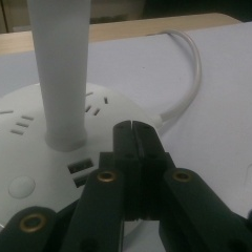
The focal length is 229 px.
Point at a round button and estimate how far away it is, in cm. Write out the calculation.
Position in the image: (22, 186)
Edge pixels: (8, 187), (34, 187)
Size in the image = 34 − 8 = 26 px
True size ≈ 1.2 cm
Depth = focal length × true size / size in the image = 229 × 1.2 / 26 = 10.6 cm
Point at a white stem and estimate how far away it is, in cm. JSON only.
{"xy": [60, 68], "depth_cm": 9.2}
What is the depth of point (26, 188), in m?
0.107
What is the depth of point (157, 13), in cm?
144.1
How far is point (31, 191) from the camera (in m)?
0.106
